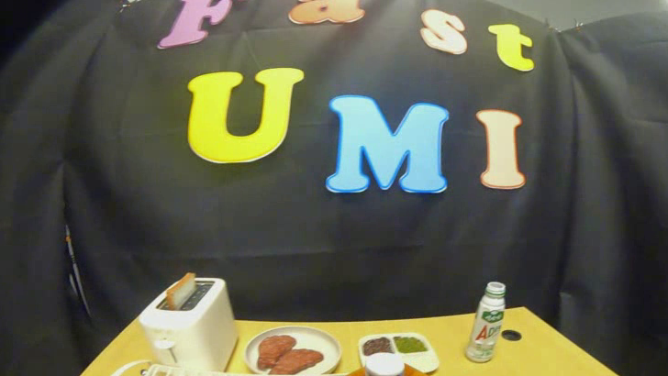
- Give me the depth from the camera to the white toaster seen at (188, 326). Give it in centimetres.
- 39.0 centimetres
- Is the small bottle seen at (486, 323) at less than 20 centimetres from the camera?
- no
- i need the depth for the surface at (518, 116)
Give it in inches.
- 34.8 inches
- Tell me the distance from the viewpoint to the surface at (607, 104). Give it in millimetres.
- 688 millimetres
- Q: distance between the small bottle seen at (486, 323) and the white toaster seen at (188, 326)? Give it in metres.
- 0.532 metres
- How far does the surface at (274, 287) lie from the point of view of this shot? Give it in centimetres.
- 77.7 centimetres
